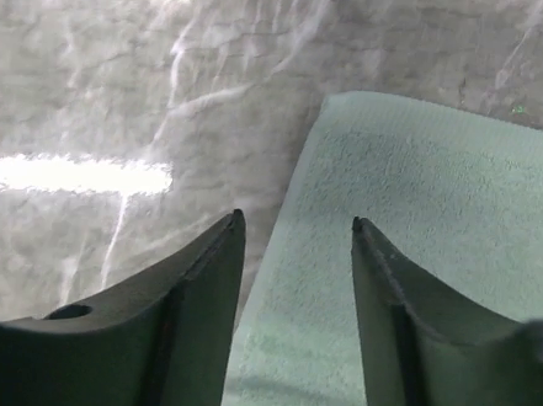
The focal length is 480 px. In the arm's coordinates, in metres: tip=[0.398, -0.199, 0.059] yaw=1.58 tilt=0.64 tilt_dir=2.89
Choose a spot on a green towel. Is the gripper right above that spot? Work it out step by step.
Green towel: at (541, 224)
Where the gripper would land: (281, 184)
Gap right in the picture ≈ 0.117 m
Gap up in the picture ≈ -0.024 m
Picture right, in the arm's axes = (cos(yaw), sin(yaw)) = (cos(1.58), sin(1.58)) = (-0.009, 1.000)
Picture up, in the arm's axes = (-sin(yaw), cos(yaw)) = (-1.000, -0.009)
Move = gap right × picture right + gap up × picture up = 0.117 × (-0.009, 1.000) + (-0.024) × (-1.000, -0.009) = (0.023, 0.117) m
New position = tip + move = (0.398, -0.199) + (0.023, 0.117) = (0.421, -0.082) m
Distance to move = √(0.023² + 0.117²) = 0.119 m
Lined up (within 0.02 m)? 0.119 ≥ 0.02, so no
